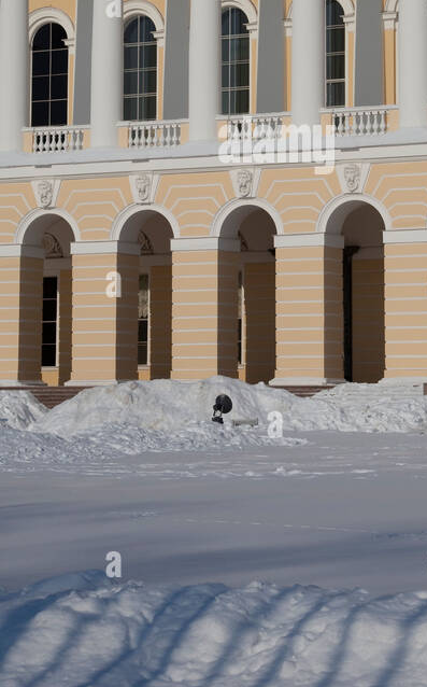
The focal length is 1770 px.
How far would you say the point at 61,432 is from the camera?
80.8 ft

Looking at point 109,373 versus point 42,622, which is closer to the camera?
point 42,622

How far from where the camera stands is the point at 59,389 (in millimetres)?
36680

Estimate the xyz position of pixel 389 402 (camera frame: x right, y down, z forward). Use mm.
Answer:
(2744, 911, 27638)

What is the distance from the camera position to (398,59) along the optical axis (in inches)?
1397

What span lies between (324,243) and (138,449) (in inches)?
576

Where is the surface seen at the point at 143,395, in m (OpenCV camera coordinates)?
(-1.04, 0.77, 26.50)

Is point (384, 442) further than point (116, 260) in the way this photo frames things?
No

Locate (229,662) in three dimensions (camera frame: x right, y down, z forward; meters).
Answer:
(0.07, 1.38, 7.82)

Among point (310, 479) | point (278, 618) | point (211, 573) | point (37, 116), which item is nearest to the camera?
point (278, 618)

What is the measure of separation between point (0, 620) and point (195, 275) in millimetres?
28614

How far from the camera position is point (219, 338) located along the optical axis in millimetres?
36667

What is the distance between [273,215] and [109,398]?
11.0 m

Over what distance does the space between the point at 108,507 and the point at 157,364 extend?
27185 millimetres

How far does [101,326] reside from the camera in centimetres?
3752

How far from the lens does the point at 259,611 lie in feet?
27.8

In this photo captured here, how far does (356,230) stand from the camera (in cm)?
3993

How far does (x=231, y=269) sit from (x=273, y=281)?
12.1ft

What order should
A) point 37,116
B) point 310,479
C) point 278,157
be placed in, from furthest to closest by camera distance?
point 37,116, point 278,157, point 310,479

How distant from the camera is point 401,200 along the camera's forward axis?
3487 centimetres

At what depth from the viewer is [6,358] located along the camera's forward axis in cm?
3846

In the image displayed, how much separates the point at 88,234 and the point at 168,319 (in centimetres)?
443

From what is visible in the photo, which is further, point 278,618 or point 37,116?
point 37,116
